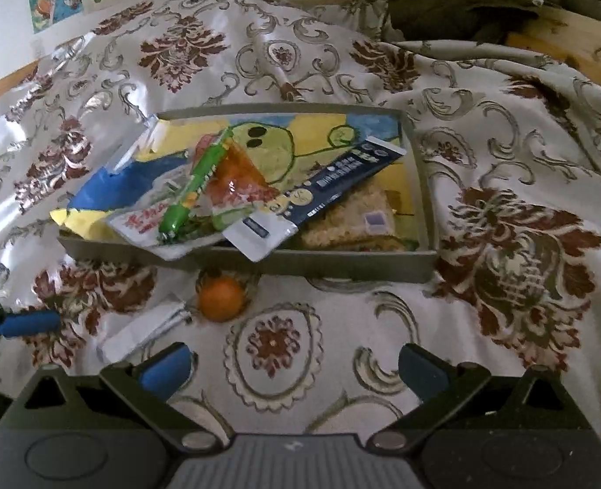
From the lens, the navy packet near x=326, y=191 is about 25.0 cm away.
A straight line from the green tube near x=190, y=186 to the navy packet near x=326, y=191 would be 11.6 cm long.
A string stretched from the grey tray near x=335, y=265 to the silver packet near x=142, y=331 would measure 14.9 cm.
